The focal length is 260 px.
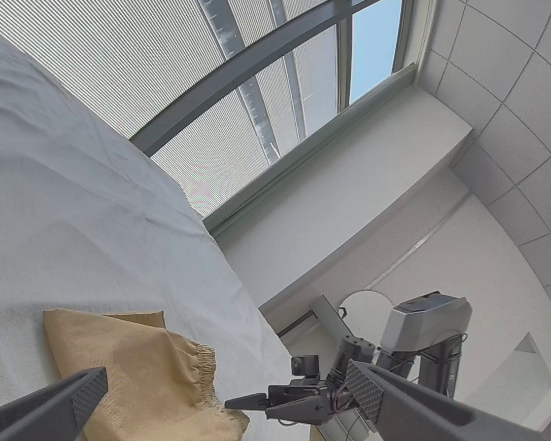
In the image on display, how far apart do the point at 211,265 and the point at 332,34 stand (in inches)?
72.15

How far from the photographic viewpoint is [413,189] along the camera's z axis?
7.844 ft

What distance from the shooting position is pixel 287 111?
6.417 ft

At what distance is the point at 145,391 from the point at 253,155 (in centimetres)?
196.6

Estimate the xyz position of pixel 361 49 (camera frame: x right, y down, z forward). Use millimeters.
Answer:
(776, -1447, 1974)

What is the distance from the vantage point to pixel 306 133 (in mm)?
2364

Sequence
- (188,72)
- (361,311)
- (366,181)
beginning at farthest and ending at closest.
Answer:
(361,311)
(366,181)
(188,72)

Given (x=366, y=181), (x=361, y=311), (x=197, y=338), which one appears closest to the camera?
(x=197, y=338)

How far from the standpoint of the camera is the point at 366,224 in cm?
216.8

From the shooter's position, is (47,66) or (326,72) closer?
(47,66)

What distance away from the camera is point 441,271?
8.653ft

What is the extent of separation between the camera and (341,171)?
229.0cm

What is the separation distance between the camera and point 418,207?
2.840 metres

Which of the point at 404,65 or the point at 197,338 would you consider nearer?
the point at 197,338

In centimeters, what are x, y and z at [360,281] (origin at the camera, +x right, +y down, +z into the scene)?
(92.2, 64.1, 270.6)

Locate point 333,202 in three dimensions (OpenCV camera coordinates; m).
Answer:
(0.500, -0.152, 2.232)

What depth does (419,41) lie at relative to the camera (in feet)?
7.001

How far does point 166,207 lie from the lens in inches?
36.80

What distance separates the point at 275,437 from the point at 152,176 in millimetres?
1099

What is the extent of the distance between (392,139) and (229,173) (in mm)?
1544

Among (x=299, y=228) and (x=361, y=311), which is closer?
(x=299, y=228)

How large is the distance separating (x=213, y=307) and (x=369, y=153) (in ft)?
6.969

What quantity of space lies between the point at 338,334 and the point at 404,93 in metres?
2.478
